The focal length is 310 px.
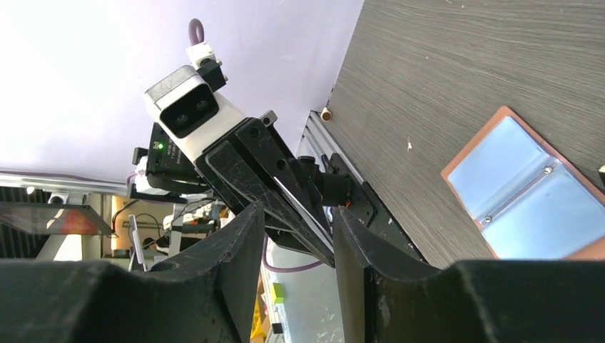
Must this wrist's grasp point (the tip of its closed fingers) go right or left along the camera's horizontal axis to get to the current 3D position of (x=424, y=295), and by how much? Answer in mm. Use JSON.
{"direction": "right", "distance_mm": 20}

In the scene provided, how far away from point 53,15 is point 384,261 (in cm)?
74.9

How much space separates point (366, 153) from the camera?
0.56m

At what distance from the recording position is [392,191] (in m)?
0.47

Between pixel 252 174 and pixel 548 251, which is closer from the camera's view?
pixel 252 174

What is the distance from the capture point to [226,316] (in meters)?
0.07

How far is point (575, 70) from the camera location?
0.864 ft

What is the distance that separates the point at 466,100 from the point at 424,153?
8.6 centimetres

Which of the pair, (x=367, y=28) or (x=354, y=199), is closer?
(x=354, y=199)

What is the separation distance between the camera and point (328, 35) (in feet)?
2.34

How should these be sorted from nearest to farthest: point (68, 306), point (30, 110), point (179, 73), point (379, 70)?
point (68, 306), point (179, 73), point (379, 70), point (30, 110)

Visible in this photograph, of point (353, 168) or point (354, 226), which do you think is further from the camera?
point (353, 168)

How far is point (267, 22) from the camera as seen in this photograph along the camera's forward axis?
2.192 ft

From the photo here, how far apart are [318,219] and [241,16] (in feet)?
1.90

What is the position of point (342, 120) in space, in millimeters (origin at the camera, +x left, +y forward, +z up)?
(-81, 660, 112)

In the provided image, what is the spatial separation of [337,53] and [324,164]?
26.8 centimetres

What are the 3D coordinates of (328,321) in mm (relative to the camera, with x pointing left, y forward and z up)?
(-48, 604, -292)

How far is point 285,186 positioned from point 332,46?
1.938ft

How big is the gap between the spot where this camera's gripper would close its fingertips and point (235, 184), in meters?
0.10

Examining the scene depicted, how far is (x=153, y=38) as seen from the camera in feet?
2.05

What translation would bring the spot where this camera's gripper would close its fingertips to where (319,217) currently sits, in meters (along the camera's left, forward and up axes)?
(-0.014, 0.076, -0.016)

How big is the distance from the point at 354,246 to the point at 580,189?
25.7cm

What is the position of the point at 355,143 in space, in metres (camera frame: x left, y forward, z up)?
(-0.099, 0.597, 0.055)

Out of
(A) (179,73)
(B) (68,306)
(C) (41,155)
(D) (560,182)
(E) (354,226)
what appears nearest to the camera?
(B) (68,306)

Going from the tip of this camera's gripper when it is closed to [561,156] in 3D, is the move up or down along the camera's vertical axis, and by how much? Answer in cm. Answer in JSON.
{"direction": "up", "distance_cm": 3.1}

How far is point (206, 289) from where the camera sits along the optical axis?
56mm

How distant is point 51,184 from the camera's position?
27.63 inches
